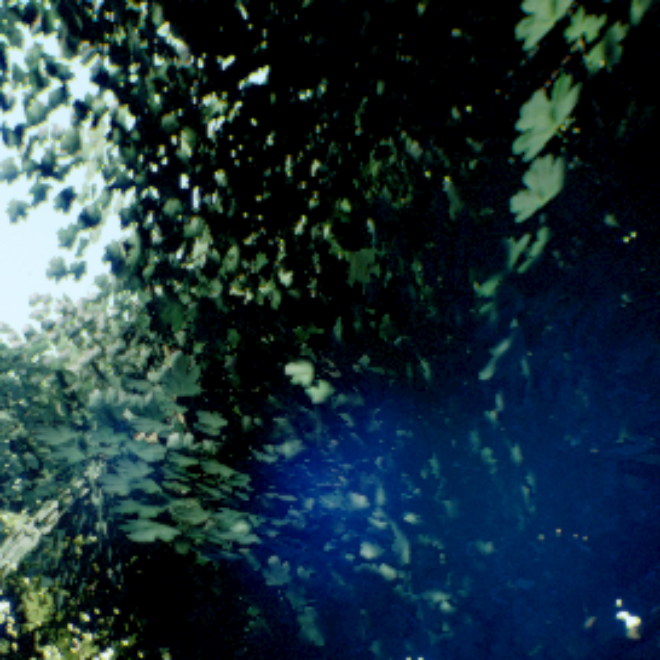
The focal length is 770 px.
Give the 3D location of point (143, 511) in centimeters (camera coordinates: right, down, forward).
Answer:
(-222, 218, 884)

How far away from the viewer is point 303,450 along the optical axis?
827 centimetres

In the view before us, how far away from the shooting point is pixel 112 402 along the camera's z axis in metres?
12.4

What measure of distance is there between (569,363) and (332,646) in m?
7.92

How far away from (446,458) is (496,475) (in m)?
0.57

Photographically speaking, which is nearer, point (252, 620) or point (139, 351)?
point (252, 620)

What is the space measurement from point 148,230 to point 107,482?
361 cm

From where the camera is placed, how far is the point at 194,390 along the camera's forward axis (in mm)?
12367

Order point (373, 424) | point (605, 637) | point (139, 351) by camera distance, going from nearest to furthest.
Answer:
point (605, 637) → point (373, 424) → point (139, 351)

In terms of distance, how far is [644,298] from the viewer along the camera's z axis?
13264 mm

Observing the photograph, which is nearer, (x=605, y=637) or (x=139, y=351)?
(x=605, y=637)

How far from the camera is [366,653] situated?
13.7 metres

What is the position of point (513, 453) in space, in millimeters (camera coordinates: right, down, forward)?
(1633, 1172, 7256)

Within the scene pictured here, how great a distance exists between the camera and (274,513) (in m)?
8.42

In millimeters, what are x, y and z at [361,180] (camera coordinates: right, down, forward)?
(423, -2329, 13630)

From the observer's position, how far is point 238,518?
834 cm

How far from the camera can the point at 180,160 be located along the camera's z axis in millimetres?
9788

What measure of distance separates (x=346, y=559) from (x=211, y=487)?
2252 millimetres

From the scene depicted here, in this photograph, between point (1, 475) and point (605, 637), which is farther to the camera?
point (1, 475)

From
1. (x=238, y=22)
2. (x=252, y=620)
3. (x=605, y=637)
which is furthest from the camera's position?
(x=252, y=620)

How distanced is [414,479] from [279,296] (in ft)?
22.8

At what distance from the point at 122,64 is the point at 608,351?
357 inches

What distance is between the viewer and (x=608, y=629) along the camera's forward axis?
7.48 m
